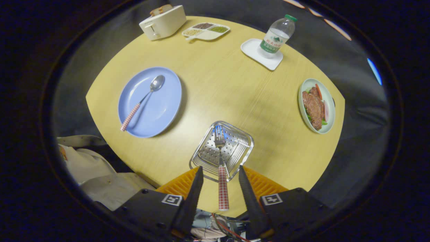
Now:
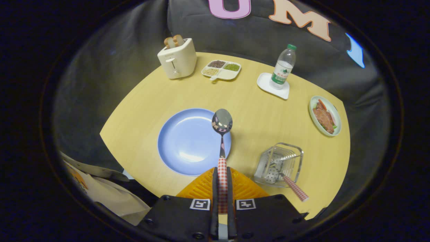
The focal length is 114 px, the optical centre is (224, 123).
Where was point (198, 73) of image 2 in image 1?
[179, 34]
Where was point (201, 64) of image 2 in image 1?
[187, 26]
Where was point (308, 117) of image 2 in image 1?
[295, 98]
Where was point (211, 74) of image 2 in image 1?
[191, 34]
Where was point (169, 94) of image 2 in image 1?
[144, 55]
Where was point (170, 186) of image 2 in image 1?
[127, 146]
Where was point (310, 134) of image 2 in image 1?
[288, 119]
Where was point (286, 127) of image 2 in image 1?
[259, 101]
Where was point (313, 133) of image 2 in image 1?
[293, 118]
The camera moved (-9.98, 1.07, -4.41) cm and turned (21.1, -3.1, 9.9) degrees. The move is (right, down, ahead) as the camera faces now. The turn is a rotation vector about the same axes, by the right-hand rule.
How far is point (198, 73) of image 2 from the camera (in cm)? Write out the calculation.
Same point in image 1: (179, 34)
Lens distortion: too large to triangulate
Depth by eye ≈ 47.1 cm
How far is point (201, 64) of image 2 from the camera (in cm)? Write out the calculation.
Same point in image 1: (187, 26)
Lens distortion: too large to triangulate
Depth by eye ≈ 51.6 cm
